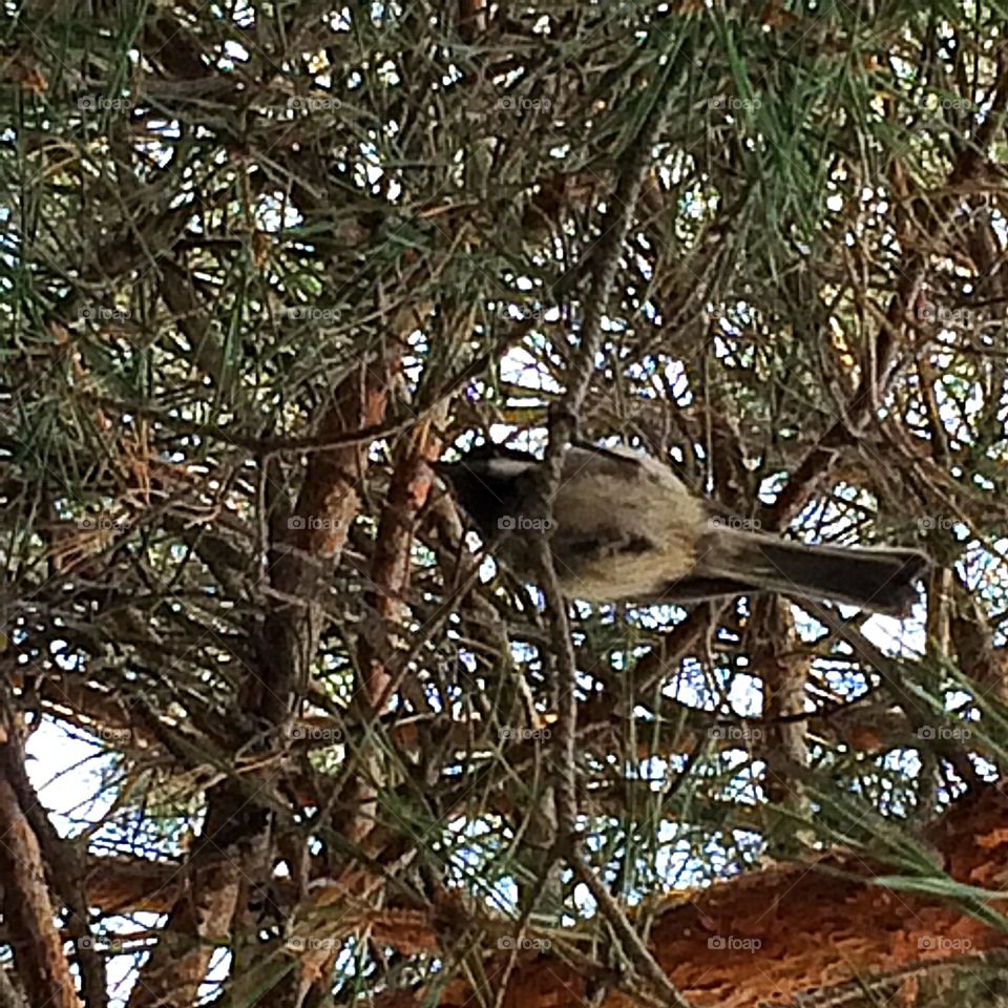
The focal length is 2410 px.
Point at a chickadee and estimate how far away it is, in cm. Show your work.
Position in the image: (664, 538)
Endpoints: (441, 475), (911, 596)
Size in pixels = sqrt((911 - 441)^2 + (596 - 475)^2) = 485 px
True size ≈ 12.7 cm
Distance from the camera = focal length * true size / size in pixels = 2410 * 12.7 / 485 = 63.1 cm
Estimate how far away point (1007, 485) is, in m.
0.664
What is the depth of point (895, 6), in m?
0.514
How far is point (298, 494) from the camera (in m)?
0.724
